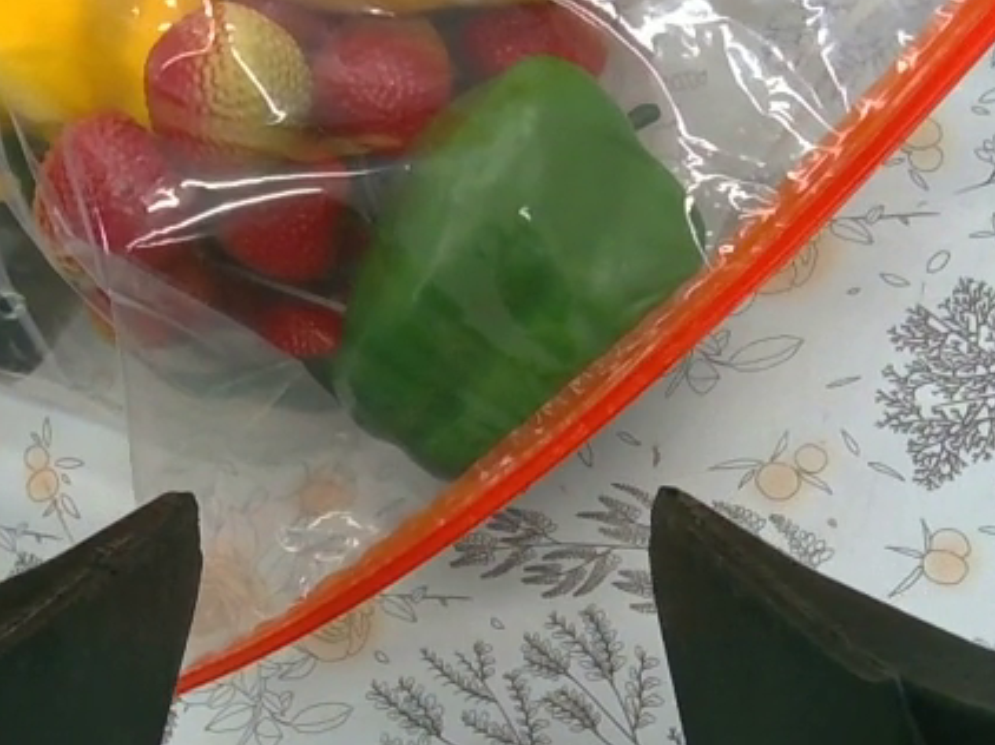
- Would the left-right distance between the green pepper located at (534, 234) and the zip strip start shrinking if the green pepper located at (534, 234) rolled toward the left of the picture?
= no
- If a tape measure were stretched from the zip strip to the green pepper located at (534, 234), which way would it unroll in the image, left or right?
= left
